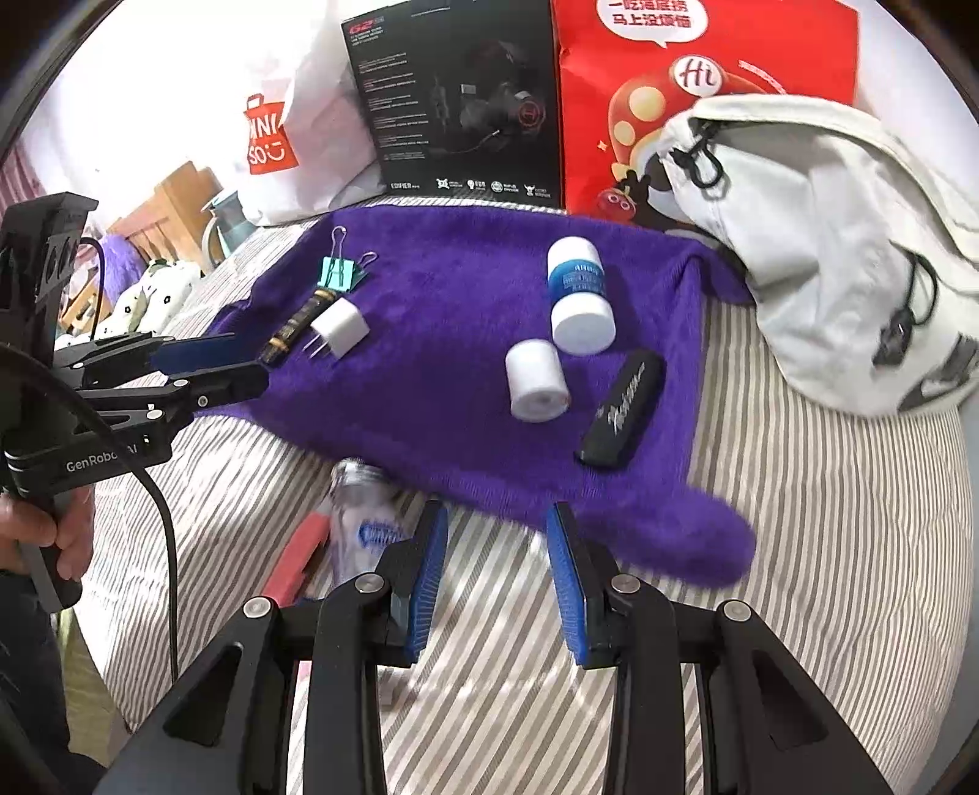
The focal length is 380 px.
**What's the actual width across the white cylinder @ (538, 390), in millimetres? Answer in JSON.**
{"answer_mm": 27}

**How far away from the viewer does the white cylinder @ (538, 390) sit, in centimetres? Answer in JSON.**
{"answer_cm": 18}

